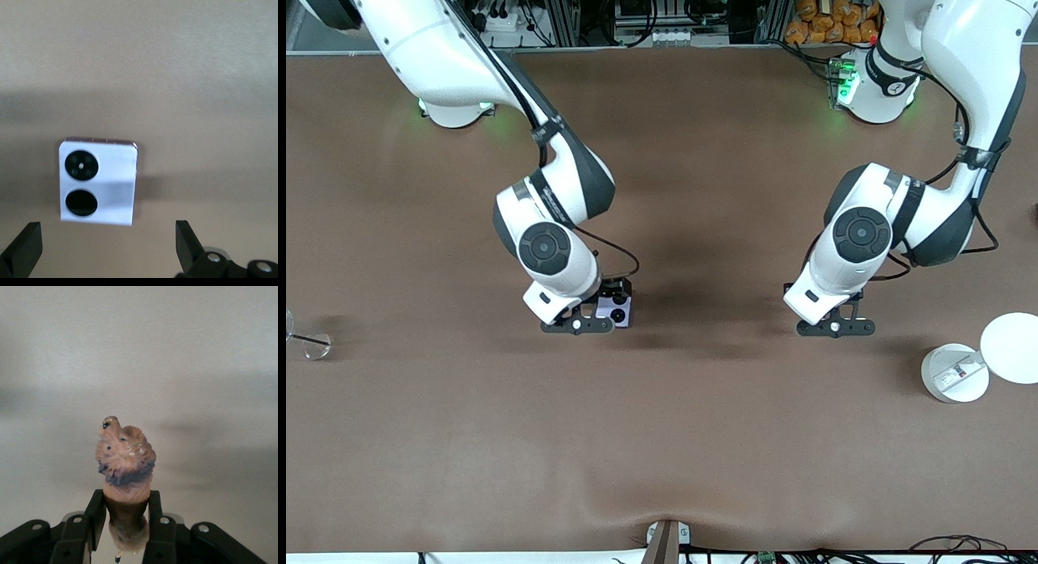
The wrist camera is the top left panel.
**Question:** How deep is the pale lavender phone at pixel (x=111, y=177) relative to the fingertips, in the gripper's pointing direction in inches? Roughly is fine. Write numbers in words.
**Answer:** two inches

